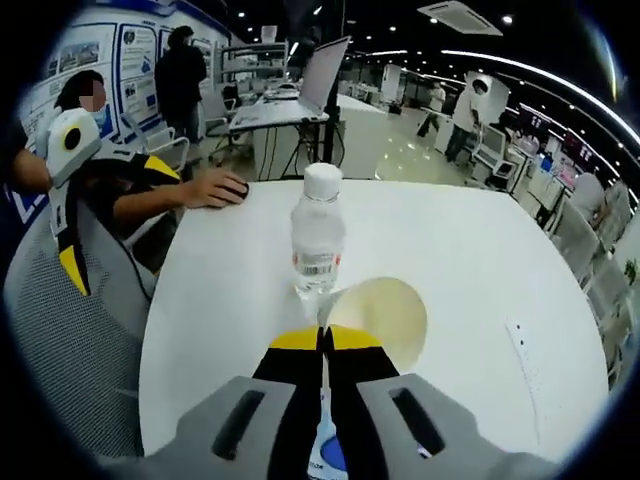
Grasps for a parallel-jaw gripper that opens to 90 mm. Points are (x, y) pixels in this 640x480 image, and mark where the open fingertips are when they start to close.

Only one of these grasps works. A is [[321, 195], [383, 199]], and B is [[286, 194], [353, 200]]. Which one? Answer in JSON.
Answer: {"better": "B", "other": "finger_hits_object"}

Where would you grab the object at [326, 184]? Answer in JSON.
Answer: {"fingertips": [[280, 205], [359, 202]]}

